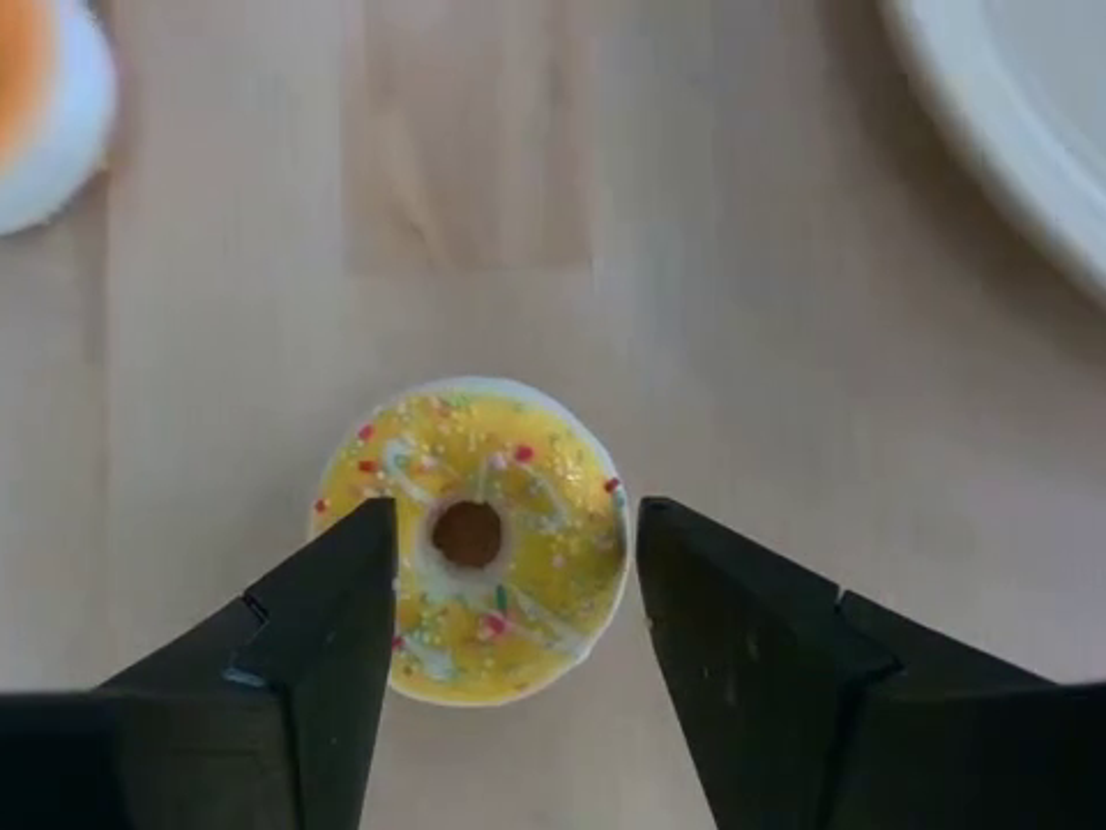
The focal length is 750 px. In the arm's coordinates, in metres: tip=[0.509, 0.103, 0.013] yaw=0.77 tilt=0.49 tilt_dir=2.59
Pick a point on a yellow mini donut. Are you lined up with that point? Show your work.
Yellow mini donut: at (471, 536)
Where the gripper would land: (535, 544)
Offset right in the image ≈ -0.009 m
Offset up in the image ≈ 0.001 m
Image right, in the arm's axes = (cos(yaw), sin(yaw)) = (cos(0.77), sin(0.77)) = (0.718, 0.696)
Image up, in the arm's axes = (-sin(yaw), cos(yaw)) = (-0.696, 0.718)
Move = offset right × image right + offset up × image up = -0.009 × (0.718, 0.696) + 0.001 × (-0.696, 0.718) = (-0.007, -0.006) m
Target = tip + move = (0.509, 0.103) + (-0.007, -0.006) = (0.502, 0.097) m
Length of the move = √((-0.007)² + (-0.006)²) = 0.009 m
Lined up (within 0.02 m)? 0.009 < 0.02, so yes
